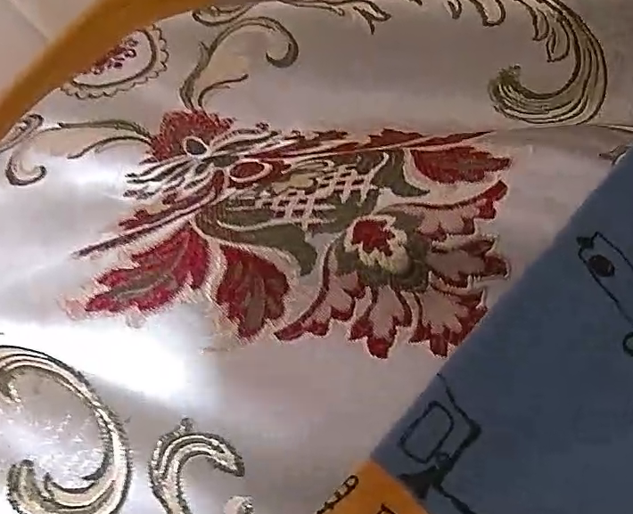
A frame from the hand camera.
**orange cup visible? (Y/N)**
N

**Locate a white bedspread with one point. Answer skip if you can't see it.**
(138, 385)

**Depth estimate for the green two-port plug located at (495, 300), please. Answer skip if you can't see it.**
skip

